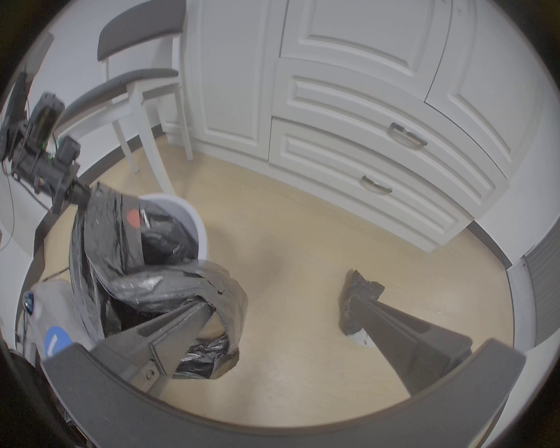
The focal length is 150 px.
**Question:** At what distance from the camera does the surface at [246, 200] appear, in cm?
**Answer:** 55.5 cm

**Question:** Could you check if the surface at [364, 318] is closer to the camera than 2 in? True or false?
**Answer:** False

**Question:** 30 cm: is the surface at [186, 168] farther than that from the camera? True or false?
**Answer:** True

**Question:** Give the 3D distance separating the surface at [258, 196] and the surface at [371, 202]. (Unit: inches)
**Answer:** 16.5 in

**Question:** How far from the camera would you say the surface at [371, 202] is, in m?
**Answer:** 0.490 m

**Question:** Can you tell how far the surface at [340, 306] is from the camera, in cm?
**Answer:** 36.1 cm

